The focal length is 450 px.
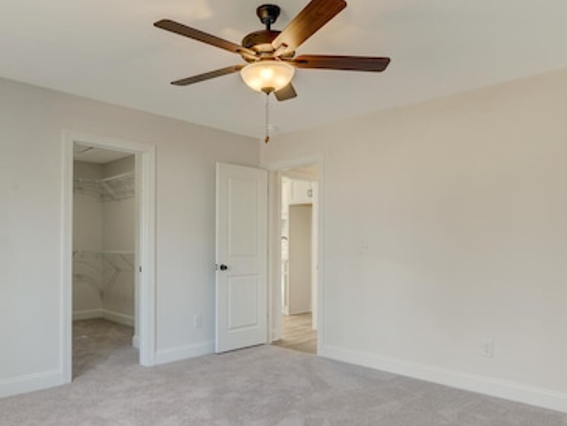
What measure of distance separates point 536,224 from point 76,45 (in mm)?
3535

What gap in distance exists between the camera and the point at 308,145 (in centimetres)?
512

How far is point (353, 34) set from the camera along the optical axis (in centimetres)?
287

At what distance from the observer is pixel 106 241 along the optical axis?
7129 millimetres

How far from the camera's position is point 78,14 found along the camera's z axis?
8.33 feet

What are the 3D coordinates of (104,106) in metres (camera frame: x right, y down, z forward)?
(-1.65, -0.97, 4.09)

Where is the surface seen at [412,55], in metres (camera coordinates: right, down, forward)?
(0.86, -1.06, 3.24)

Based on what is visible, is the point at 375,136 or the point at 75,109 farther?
the point at 375,136

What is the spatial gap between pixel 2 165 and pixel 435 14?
321cm

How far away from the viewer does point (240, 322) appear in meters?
5.03

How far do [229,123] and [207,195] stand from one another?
2.62 feet

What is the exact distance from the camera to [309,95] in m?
4.02

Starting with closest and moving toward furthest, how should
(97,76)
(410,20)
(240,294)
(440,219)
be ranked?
1. (410,20)
2. (97,76)
3. (440,219)
4. (240,294)

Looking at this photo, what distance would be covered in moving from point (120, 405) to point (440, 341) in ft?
8.95

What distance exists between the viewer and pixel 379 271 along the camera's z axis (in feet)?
14.6

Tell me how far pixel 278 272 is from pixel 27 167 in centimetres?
308

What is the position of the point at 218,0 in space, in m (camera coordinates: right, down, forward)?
(-0.36, -1.11, 2.45)

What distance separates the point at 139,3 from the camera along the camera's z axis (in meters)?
2.45

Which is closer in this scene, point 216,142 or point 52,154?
point 52,154

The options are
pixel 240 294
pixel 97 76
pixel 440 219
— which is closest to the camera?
pixel 97 76

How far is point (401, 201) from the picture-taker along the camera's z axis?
4.36 m

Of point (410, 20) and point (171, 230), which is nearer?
point (410, 20)

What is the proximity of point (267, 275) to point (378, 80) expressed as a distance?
2.66 m
